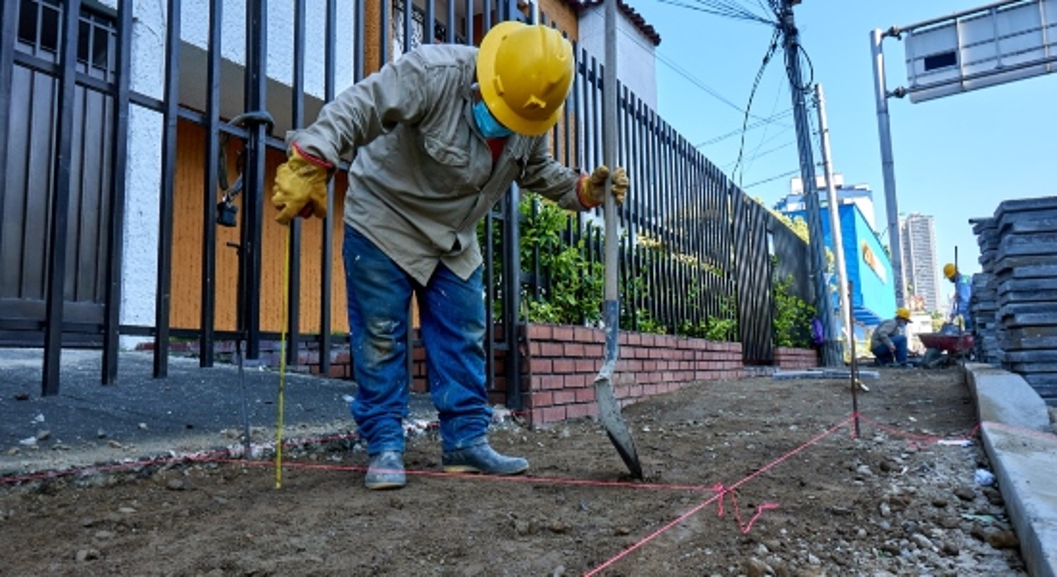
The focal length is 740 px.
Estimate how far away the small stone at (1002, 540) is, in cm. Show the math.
Opposite edges: (986, 539), (1017, 539)
Physical size ≈ 8.2 cm
Size in the image = 1017 − 986 = 31 px
Distance = focal length × physical size ÷ size in the image = 740 × 8.2 ÷ 31 = 195.7 cm
